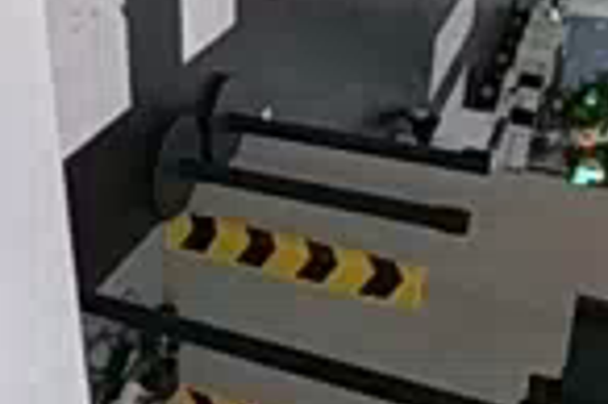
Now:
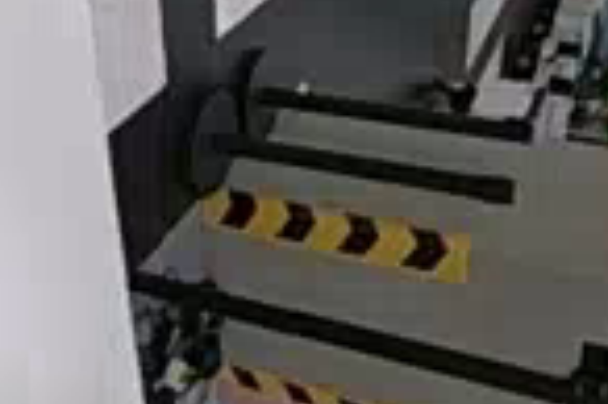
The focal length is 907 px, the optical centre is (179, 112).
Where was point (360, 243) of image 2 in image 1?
[318, 270]
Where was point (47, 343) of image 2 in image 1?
out of view
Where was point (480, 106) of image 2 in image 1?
[442, 135]
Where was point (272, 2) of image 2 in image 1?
[239, 28]
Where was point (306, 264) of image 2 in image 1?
[264, 290]
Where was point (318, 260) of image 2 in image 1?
[277, 286]
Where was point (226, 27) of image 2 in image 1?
[193, 51]
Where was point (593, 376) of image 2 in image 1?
out of view
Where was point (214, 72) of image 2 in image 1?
[179, 96]
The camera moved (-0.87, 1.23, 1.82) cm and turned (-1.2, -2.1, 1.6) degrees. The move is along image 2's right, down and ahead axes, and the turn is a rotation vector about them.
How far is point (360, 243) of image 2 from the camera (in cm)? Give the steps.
Match in image 1: (318, 270)
Lens distortion: small
With the camera's turn undone = (318, 270) rotated by (1.2, 2.1, -1.6) degrees = (356, 247)
Shift in x = 356 - 360 = -4 px, too small to triangulate
Depth by eye: about 260.6 cm
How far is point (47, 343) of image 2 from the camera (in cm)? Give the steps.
Match in image 1: out of view, so can't triangulate
Depth by eye: about 67.4 cm
